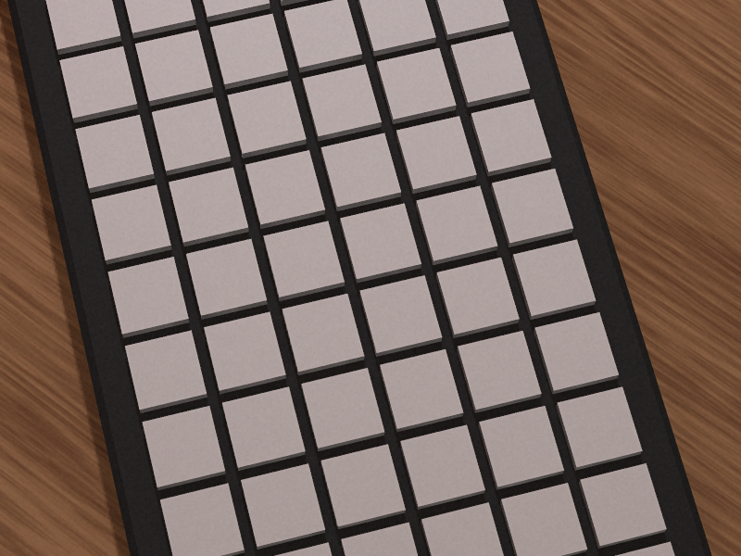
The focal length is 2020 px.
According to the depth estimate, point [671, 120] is 51.6 cm from the camera.
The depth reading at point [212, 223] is 48.5 cm.
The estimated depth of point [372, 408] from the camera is 47.1 cm.
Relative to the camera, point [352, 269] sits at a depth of 48.5 cm.
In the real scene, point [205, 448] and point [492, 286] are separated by 7.8 cm, point to point.
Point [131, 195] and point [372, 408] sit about 7.9 cm from each other.
